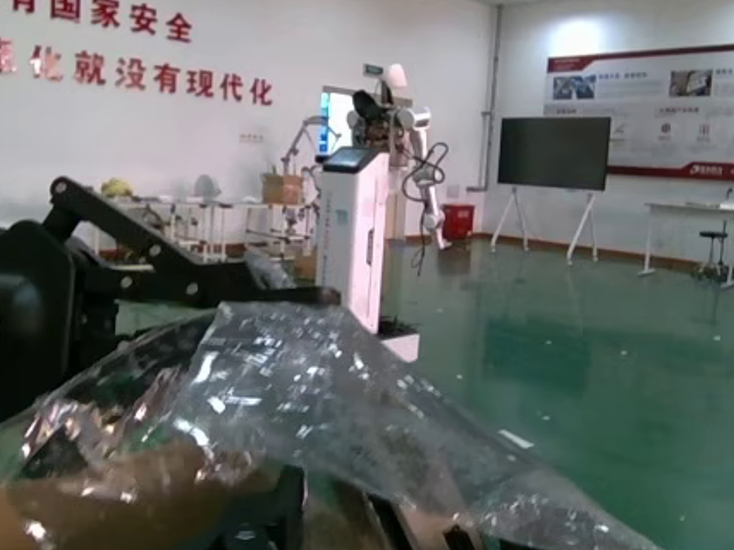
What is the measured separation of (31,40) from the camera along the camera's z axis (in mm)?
5347

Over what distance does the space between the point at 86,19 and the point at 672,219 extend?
5847 mm

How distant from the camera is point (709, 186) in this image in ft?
21.830

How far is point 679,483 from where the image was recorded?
2588 mm

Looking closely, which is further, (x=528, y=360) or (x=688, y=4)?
(x=688, y=4)

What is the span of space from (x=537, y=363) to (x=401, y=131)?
1551 millimetres

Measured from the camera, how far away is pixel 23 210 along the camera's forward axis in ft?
18.201

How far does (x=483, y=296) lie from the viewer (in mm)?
5507

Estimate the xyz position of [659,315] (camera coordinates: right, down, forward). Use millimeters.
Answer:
(2246, 307, 5194)

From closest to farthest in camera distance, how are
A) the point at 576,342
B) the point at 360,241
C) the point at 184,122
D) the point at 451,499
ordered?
1. the point at 451,499
2. the point at 360,241
3. the point at 576,342
4. the point at 184,122

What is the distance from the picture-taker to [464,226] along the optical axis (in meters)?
8.072

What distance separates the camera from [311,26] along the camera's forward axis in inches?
267.92

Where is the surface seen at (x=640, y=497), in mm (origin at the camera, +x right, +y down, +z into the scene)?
(984, 800, 2464)

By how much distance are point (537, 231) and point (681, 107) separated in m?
1.988

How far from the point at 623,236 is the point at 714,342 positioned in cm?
281.2

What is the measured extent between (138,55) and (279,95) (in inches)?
57.09

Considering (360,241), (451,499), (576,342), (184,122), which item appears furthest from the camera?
(184,122)

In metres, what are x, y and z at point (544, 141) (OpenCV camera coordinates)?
(1.928, -1.456, 7.276)

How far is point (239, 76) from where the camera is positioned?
21.106ft

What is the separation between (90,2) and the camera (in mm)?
5560

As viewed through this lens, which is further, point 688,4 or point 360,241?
point 688,4

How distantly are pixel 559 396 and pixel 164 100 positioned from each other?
446.3 centimetres

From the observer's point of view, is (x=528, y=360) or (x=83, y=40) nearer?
(x=528, y=360)
